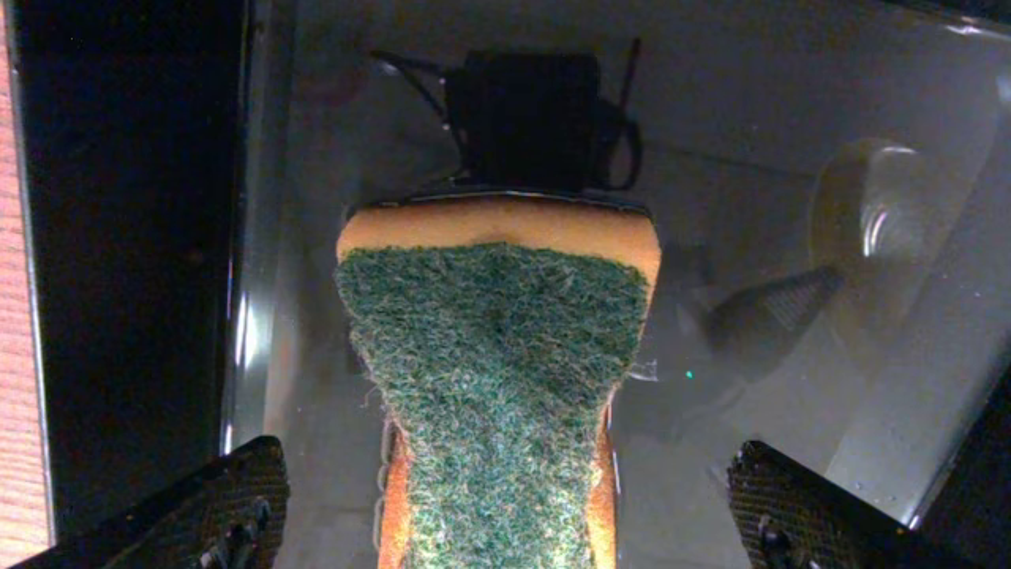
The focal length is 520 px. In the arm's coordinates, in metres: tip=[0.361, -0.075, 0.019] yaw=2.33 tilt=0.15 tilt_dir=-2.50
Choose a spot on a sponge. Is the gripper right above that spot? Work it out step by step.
Sponge: pixel (496, 285)
Spot straight below the gripper: (504, 466)
Offset right in the image ≈ -0.002 m
Offset up in the image ≈ 0.036 m
Image right, in the arm's axes = (cos(yaw), sin(yaw)) = (cos(2.33), sin(2.33)) = (-0.688, 0.725)
Image up, in the arm's axes = (-sin(yaw), cos(yaw)) = (-0.725, -0.688)
Move = offset right × image right + offset up × image up = -0.002 × (-0.688, 0.725) + 0.036 × (-0.725, -0.688) = (-0.025, -0.026) m
Goal = tip + move = (0.361, -0.075) + (-0.025, -0.026) = (0.336, -0.101) m
Length of the move = √((-0.025)² + (-0.026)²) = 0.036 m
Lined up (within 0.02 m)? 0.036 ≥ 0.02, so no
